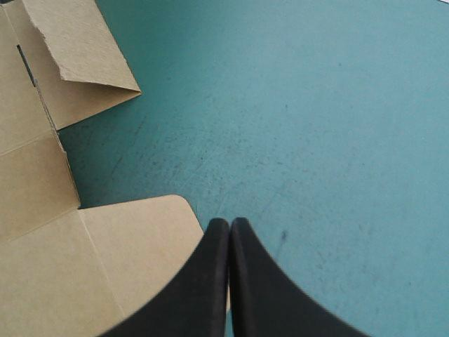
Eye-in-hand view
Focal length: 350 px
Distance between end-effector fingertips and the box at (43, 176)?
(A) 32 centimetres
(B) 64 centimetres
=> A
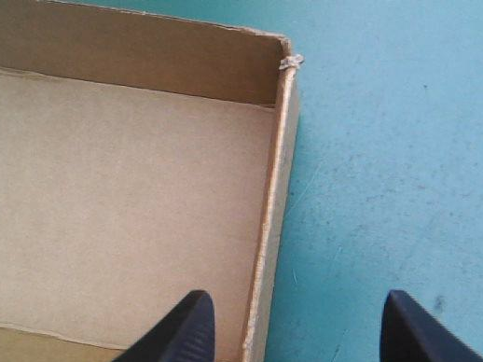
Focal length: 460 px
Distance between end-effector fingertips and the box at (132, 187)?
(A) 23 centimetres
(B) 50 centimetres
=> A
